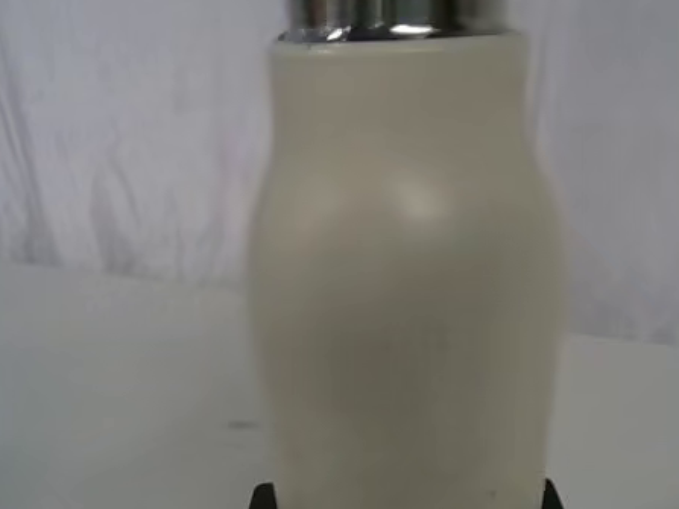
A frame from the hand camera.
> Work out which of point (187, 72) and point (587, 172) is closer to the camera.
point (587, 172)
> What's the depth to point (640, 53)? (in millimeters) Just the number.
394
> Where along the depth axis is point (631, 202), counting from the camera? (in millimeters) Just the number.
426
